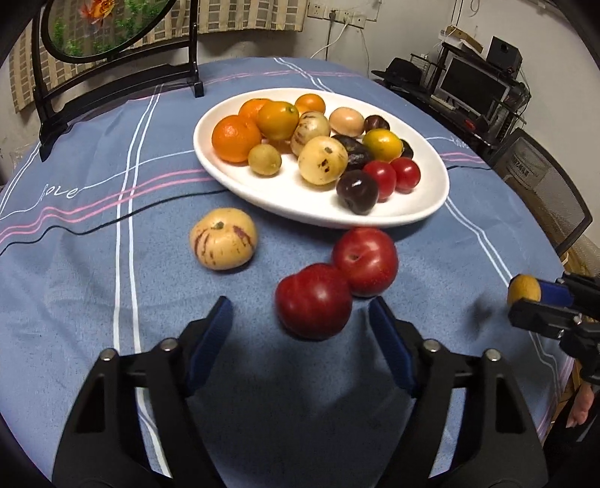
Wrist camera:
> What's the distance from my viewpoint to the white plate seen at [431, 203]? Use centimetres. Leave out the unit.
16.1
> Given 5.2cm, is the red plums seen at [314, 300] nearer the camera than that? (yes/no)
no
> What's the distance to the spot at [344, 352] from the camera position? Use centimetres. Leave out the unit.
11.5
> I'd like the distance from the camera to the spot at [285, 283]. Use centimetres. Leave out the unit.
11.1
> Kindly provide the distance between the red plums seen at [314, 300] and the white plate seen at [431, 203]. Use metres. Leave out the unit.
0.127
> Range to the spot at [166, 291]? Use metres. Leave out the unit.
0.124
